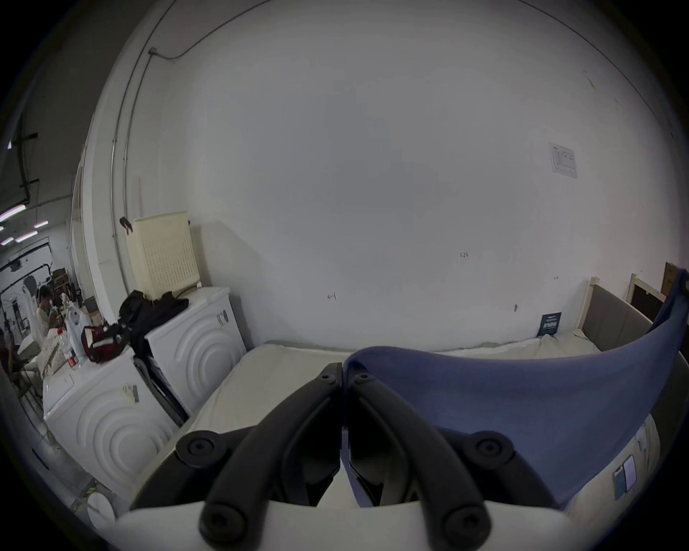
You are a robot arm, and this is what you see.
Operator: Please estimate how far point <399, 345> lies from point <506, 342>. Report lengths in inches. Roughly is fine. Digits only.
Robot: 25
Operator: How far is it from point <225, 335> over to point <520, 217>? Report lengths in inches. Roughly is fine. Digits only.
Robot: 64
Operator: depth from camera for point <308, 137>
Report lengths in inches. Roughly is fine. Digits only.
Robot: 32
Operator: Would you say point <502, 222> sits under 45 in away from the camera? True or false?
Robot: True
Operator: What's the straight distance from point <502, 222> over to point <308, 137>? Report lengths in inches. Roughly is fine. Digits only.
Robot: 39
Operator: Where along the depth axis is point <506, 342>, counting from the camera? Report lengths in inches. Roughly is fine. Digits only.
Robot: 34
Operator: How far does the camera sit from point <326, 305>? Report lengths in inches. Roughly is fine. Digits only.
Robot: 42
